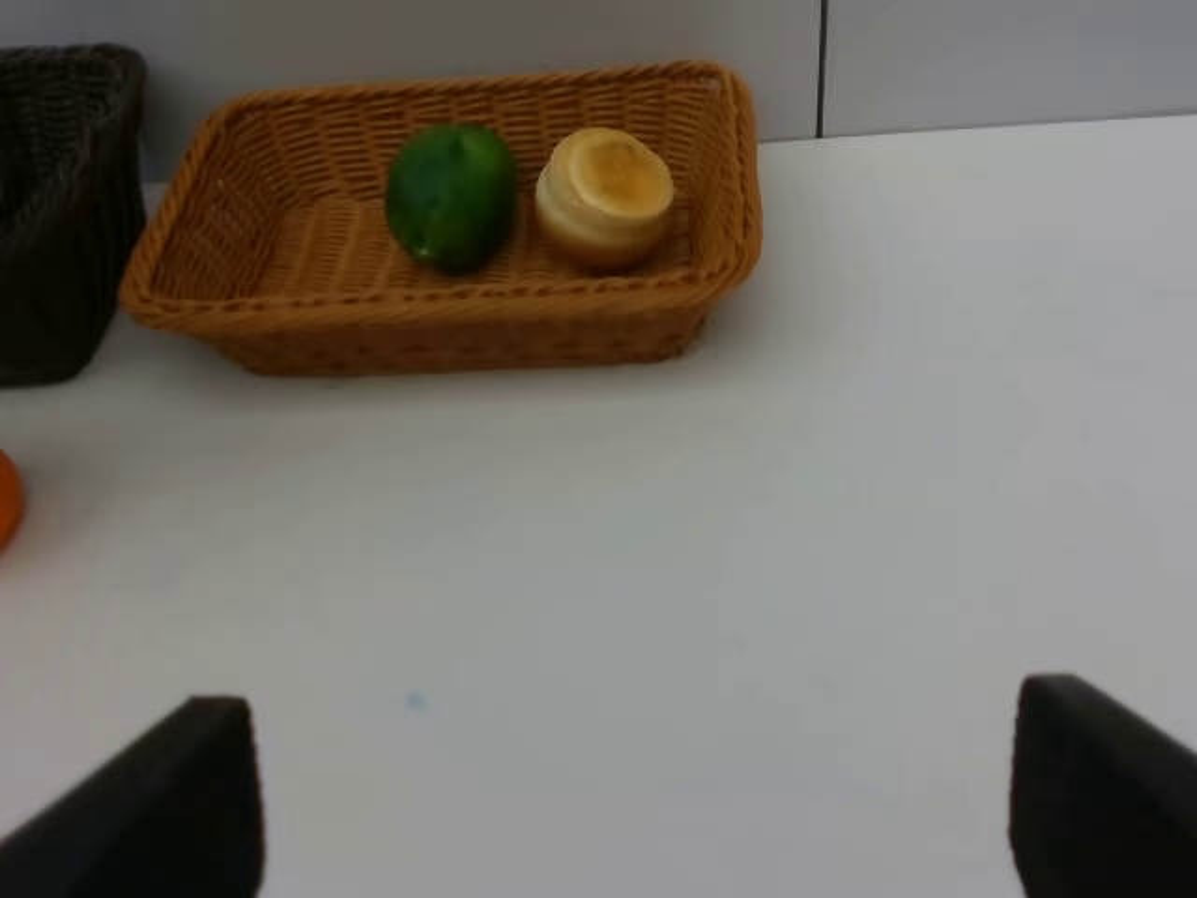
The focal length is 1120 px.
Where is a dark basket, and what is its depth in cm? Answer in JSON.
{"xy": [72, 214], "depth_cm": 53.5}
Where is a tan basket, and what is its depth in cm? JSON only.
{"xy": [268, 257], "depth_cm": 62.2}
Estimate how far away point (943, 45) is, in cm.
61.8
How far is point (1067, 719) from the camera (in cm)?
10.5
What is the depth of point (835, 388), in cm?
52.5
